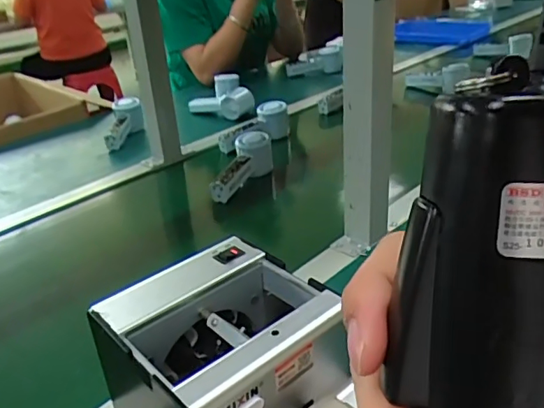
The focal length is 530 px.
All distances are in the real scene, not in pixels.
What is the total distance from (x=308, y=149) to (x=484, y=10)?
1425 mm

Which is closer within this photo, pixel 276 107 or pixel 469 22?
pixel 276 107

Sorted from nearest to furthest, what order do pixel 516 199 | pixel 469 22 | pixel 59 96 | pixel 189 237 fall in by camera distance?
pixel 516 199
pixel 189 237
pixel 59 96
pixel 469 22

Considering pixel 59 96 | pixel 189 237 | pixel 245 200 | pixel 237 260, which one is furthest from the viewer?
pixel 59 96

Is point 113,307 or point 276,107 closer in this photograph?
point 113,307

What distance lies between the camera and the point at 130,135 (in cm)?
111.4

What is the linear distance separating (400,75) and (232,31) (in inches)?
18.41

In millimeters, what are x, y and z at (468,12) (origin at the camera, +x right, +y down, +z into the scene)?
(763, -743, 2053)

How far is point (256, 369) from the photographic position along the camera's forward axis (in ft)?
0.956

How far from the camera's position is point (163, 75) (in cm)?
90.7

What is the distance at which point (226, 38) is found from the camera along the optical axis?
1.398 m

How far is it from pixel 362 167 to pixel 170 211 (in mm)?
426

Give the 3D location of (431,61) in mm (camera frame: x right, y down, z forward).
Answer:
(475, -422, 1566)

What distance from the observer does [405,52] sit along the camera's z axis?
172.5 cm

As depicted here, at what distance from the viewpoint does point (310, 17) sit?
2.475 metres

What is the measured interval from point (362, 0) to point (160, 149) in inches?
20.94

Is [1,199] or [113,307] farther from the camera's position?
[1,199]

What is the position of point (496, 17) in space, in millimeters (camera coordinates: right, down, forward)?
(928, -773, 2184)

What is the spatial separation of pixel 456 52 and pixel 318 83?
0.479 meters

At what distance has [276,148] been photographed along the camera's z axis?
1027 mm

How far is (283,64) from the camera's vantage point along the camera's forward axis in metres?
1.530

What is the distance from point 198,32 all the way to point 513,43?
82.1 centimetres

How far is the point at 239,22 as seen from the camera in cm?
140.8
